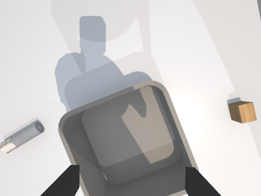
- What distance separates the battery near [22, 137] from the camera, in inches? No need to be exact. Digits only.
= 11
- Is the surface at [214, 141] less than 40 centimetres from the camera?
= Yes.
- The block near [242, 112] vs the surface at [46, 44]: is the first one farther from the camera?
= No.
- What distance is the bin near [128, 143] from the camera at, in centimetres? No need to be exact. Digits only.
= 29
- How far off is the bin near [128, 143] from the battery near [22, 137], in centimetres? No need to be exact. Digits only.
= 17
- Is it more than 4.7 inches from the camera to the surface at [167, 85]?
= Yes.
